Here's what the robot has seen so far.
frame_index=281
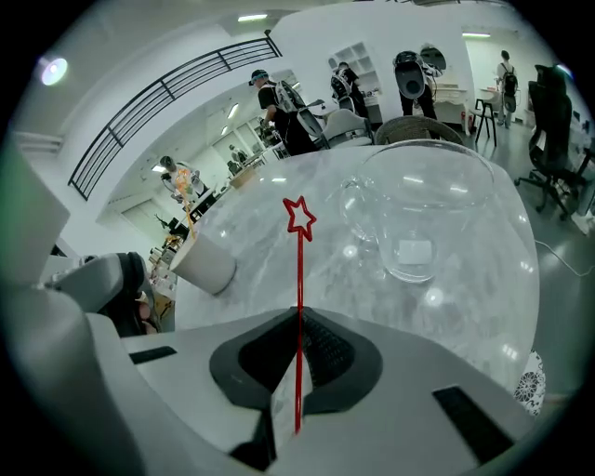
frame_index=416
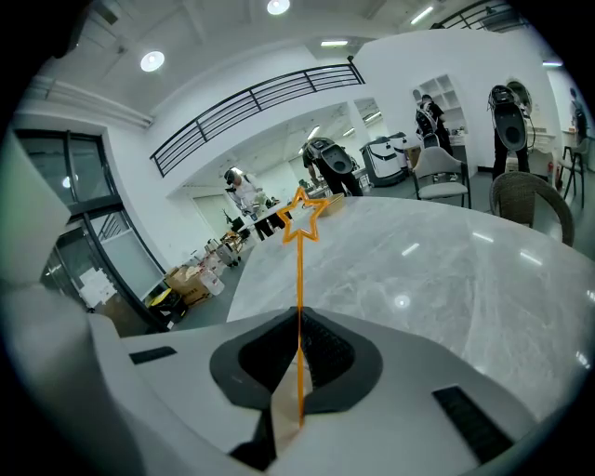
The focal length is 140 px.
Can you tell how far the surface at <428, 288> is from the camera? 16.8 centimeters
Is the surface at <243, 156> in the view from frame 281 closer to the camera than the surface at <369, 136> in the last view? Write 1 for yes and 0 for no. 0
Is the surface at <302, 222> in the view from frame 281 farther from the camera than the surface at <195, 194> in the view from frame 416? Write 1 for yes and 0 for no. 0
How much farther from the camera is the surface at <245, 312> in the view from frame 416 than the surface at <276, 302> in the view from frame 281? 16.2 centimeters
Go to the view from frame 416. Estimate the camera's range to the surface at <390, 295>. 19.8 centimeters
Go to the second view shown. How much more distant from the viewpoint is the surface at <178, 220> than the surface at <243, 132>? 54.0 centimeters
